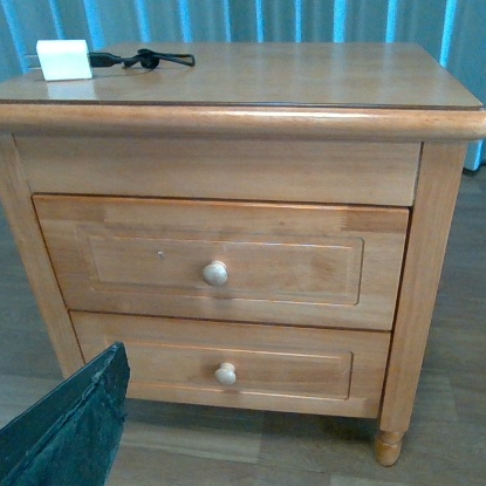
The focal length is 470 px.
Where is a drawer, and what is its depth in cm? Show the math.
Pixel: (300, 266)
Edge pixels: (50, 254), (399, 269)
Apparent size = √((399 - 50)² + (269 - 254)²) = 349 px
Physical size ≈ 36.8 cm
Distance = focal length · physical size / apparent size = 470 · 36.8 / 349 = 49.6 cm
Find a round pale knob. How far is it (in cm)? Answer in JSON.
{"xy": [227, 371], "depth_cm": 54.7}
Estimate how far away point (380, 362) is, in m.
0.532
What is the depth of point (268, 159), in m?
0.418
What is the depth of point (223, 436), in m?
0.685
